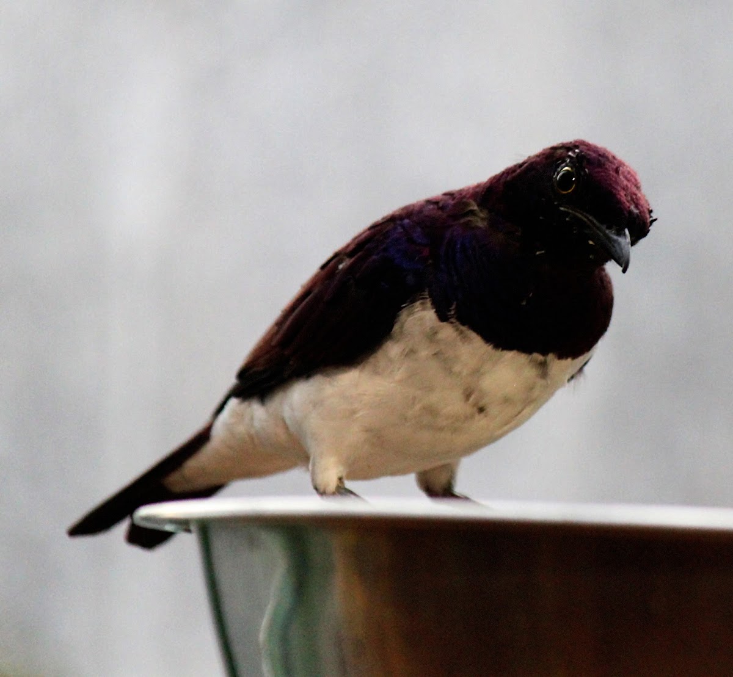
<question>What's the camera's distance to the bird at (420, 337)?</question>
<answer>13.6 inches.</answer>
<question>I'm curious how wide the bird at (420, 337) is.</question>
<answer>2.2 inches.</answer>
